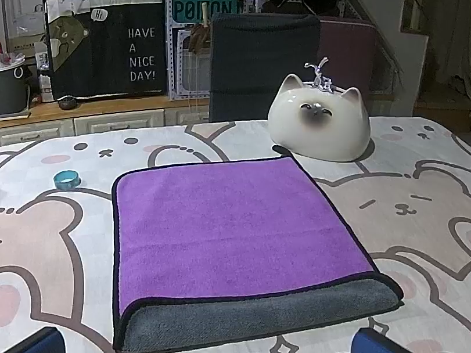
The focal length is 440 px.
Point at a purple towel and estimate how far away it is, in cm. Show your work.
Position in the image: (204, 235)
Opposite edges: (115, 265), (351, 232)
Size in the image = sqrt((351 - 115)^2 + (265 - 232)^2) = 238 px
Actual size ≈ 29.7 cm
Depth = focal length * actual size / size in the image = 440 * 29.7 / 238 = 54.9 cm
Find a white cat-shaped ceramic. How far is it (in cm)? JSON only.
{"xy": [320, 122], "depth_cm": 66.6}
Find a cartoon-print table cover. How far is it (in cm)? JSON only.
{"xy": [13, 256], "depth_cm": 49.6}
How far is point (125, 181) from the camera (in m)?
0.629
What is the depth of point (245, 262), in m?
0.491
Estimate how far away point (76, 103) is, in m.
2.213
